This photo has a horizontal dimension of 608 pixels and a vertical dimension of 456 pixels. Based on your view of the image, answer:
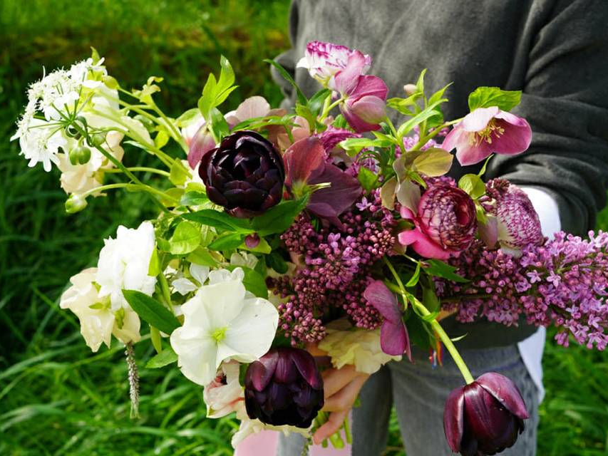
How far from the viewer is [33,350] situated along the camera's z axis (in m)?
1.90

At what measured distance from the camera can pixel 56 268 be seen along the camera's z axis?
2.05 m

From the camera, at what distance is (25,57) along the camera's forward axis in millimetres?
2417

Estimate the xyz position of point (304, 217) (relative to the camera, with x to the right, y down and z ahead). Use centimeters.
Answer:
(0, -1, 62)

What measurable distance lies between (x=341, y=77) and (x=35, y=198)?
1685mm

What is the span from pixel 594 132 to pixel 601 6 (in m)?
0.14

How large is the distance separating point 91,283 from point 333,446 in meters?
0.42

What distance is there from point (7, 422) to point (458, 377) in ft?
3.64

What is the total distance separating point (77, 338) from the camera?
1890mm

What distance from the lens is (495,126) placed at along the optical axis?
0.59m

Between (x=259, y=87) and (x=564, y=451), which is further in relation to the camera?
(x=259, y=87)

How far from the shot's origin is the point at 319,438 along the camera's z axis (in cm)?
79

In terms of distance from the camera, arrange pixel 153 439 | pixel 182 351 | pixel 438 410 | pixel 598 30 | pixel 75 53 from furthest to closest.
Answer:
pixel 75 53 → pixel 153 439 → pixel 438 410 → pixel 598 30 → pixel 182 351

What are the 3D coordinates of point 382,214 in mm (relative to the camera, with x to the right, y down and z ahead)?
(67, -12, 636)

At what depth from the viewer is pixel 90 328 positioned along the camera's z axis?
616 millimetres

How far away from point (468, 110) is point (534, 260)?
0.32 meters

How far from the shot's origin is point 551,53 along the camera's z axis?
32.6 inches

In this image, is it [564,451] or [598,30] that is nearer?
[598,30]

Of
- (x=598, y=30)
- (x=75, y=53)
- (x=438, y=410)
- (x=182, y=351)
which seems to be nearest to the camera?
(x=182, y=351)

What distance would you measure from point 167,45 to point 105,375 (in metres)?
1.16

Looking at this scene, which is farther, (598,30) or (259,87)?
(259,87)

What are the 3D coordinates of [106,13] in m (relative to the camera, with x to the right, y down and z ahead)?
(-0.70, -0.76, 2.65)

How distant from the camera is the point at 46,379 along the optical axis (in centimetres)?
183
